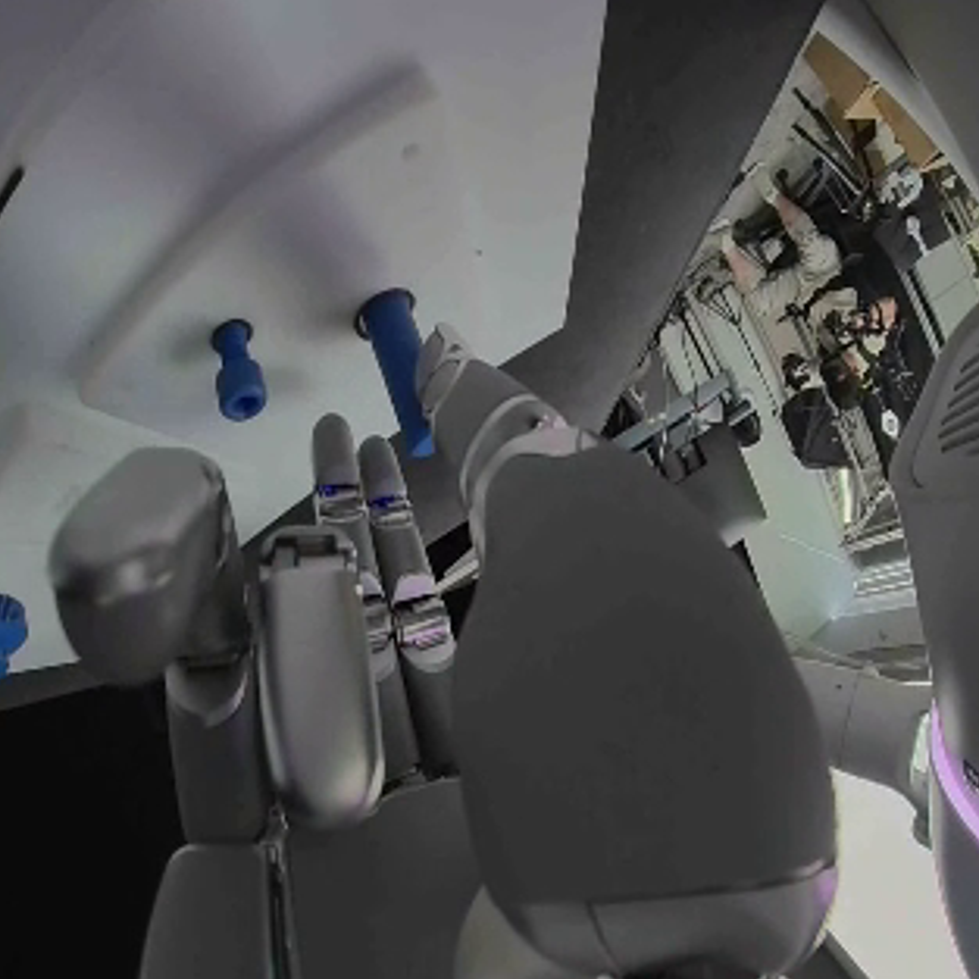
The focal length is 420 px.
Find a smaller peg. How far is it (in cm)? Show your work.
Position in the image: (236, 367)
Endpoints: (228, 324), (247, 419)
Apparent size = sqrt((247 - 228)^2 + (419 - 324)^2) = 97 px
True size ≈ 2.2 cm
Depth = focal length * true size / apparent size = 420 * 2.2 / 97 = 9.5 cm
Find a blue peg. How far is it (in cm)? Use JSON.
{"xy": [398, 355], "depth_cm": 11.7}
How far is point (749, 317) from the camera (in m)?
2.535
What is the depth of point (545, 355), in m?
0.260
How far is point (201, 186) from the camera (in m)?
0.064
